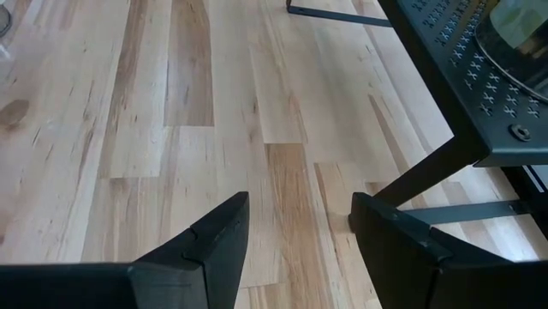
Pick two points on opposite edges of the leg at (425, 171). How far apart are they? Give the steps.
True size ~ 1.4 cm
Endpoints: (420, 162), (433, 185)
Size in the image = sqrt((433 - 420)**2 + (185 - 162)**2) = 26 px
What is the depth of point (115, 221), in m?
0.193
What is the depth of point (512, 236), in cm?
26.9
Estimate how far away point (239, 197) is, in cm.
9.8
